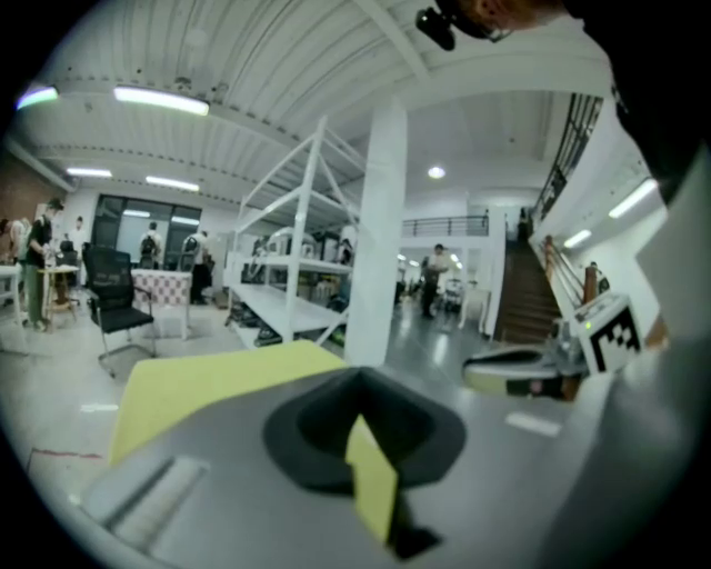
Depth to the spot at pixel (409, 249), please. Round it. 718 centimetres
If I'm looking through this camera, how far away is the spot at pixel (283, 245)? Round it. 111 centimetres
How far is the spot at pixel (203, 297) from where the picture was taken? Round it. 326 centimetres
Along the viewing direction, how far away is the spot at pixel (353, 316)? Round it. 114 centimetres
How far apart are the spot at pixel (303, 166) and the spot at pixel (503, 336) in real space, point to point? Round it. 317 centimetres
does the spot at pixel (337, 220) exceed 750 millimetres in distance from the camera yes
